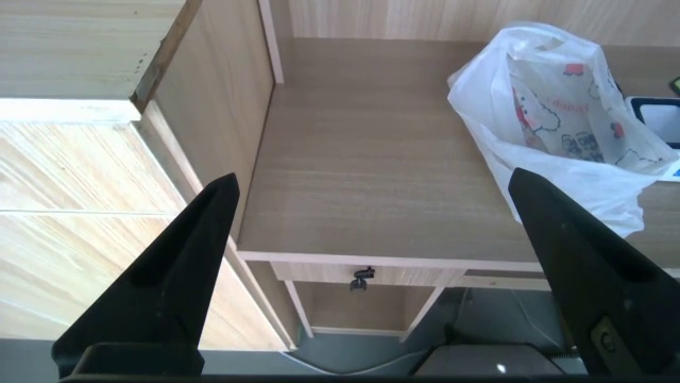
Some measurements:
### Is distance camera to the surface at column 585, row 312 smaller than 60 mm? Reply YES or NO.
NO

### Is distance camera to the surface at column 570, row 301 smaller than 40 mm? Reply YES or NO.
NO

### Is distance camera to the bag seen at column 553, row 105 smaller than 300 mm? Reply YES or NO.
NO

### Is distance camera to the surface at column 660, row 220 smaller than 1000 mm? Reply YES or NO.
YES

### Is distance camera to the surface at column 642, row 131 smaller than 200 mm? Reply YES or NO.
NO

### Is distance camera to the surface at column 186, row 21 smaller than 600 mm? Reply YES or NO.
YES

